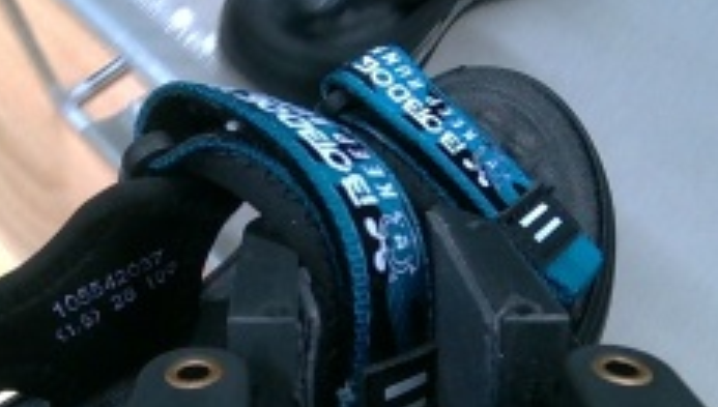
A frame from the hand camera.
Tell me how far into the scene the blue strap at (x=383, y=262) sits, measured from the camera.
Its depth is about 91 millimetres.
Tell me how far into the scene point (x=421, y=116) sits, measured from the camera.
Its depth is about 130 millimetres.
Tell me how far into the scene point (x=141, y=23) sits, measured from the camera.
Its depth is about 251 millimetres.
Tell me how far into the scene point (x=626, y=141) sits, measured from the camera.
Its depth is about 244 millimetres.
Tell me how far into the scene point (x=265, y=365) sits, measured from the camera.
Its depth is about 75 millimetres.
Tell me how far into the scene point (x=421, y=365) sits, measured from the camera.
Its depth is about 94 millimetres.
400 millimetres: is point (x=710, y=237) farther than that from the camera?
Nope.
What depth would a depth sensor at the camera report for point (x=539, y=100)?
Close to 175 millimetres.
